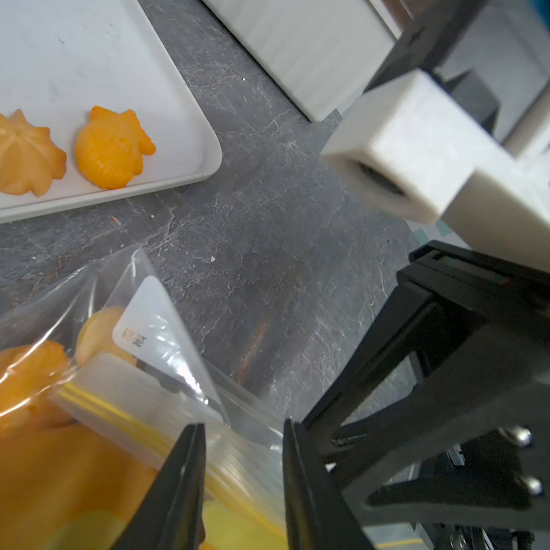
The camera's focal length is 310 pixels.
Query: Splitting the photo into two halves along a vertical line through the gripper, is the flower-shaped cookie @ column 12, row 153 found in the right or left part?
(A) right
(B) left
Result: (B) left
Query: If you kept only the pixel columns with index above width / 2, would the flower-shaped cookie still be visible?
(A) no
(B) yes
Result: (A) no
